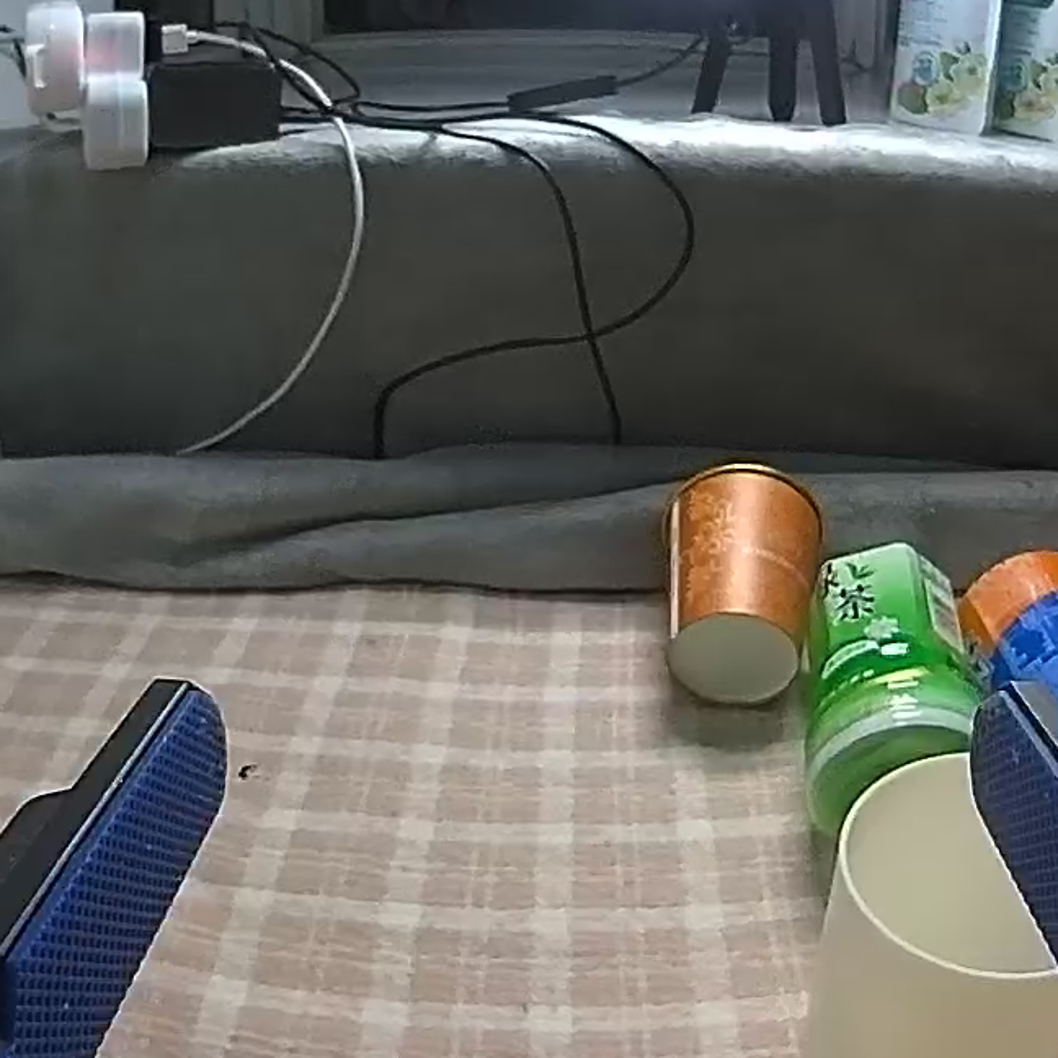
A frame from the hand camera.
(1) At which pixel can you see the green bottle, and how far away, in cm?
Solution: column 889, row 663, 32.2cm
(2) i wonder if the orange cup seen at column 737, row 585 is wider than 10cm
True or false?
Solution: False.
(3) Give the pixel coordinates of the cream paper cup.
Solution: column 918, row 991
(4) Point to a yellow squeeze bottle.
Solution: I don't see any yellow squeeze bottle in this image.
